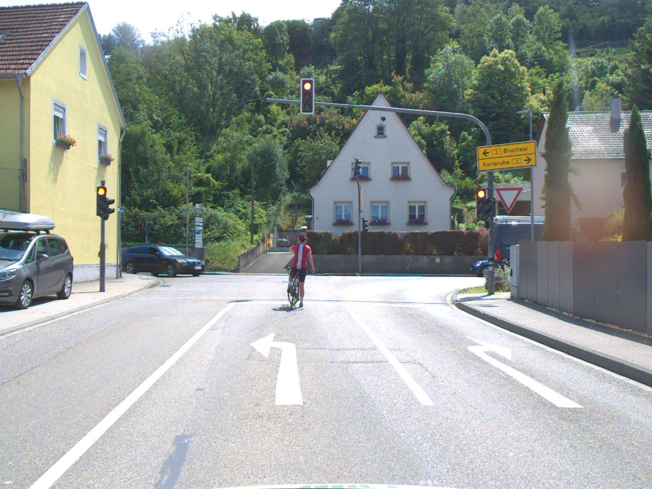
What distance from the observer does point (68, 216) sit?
2241cm

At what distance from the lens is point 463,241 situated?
40308 mm

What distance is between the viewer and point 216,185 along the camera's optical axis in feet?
184

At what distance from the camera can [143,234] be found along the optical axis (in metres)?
43.5

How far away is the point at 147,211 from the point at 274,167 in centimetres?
2274

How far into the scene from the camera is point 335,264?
4071 centimetres

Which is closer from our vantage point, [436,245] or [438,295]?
[438,295]

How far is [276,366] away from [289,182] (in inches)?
2704

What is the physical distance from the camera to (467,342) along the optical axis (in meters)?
10.4

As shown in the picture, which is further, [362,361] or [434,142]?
[434,142]

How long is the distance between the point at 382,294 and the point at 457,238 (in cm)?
2212

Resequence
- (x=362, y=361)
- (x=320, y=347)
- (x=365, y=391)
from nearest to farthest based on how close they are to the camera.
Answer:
(x=365, y=391), (x=362, y=361), (x=320, y=347)

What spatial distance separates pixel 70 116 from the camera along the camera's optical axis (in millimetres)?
22617

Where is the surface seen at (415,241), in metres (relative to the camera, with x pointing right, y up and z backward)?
(5.49, 0.21, -40.44)

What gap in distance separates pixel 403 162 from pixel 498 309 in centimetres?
3258

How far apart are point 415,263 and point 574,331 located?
29.6 m

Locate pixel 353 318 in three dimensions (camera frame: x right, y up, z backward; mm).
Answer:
(552, -1393, -13078)

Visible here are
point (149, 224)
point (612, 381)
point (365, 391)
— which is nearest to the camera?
point (365, 391)

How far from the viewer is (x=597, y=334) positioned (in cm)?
1044

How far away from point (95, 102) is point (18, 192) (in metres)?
6.41

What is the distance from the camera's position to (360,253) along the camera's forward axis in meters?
40.3

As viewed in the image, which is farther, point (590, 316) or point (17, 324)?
point (590, 316)

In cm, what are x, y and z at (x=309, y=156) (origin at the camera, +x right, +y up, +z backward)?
(-171, 901, -7047)
